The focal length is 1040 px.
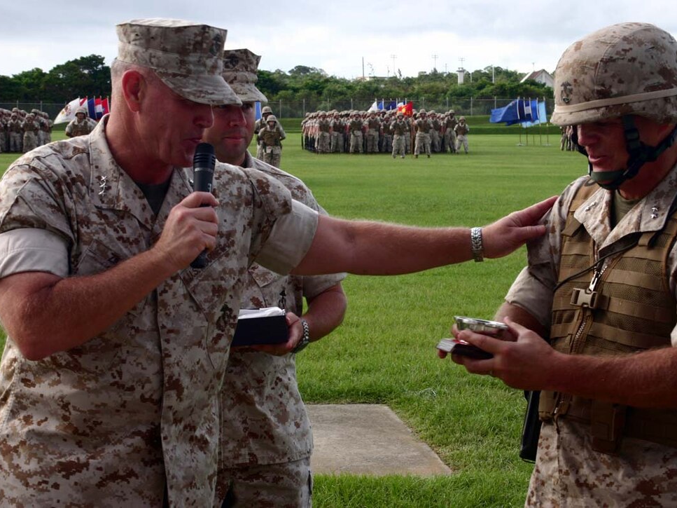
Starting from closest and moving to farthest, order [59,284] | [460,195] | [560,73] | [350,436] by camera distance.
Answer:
[59,284] → [560,73] → [350,436] → [460,195]

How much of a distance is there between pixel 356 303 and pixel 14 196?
866cm

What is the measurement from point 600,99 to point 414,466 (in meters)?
3.57

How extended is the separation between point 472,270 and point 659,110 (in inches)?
417

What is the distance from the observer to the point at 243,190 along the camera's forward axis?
3555 mm

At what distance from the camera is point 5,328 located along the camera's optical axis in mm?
2989

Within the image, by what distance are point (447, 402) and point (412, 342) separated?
2.02m

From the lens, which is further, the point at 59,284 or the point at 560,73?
the point at 560,73

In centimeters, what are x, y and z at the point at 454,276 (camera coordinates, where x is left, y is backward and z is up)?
(-148, -1332, -29)

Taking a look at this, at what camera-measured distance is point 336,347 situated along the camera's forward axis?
9384 millimetres

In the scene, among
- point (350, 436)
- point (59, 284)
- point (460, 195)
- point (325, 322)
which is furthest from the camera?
point (460, 195)

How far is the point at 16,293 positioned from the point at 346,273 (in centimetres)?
155

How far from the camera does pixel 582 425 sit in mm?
3288

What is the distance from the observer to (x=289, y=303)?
14.5ft

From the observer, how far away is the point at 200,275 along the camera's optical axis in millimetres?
3363

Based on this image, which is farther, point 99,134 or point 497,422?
point 497,422

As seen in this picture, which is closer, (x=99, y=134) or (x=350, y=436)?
(x=99, y=134)

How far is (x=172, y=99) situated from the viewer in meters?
3.28

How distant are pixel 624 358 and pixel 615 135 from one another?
72cm

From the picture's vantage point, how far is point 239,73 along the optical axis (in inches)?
188

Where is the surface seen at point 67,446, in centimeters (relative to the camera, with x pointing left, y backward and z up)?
(81, -314, -58)

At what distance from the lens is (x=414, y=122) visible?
4980 cm

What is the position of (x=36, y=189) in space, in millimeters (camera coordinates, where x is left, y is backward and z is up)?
(880, -3058, 188)
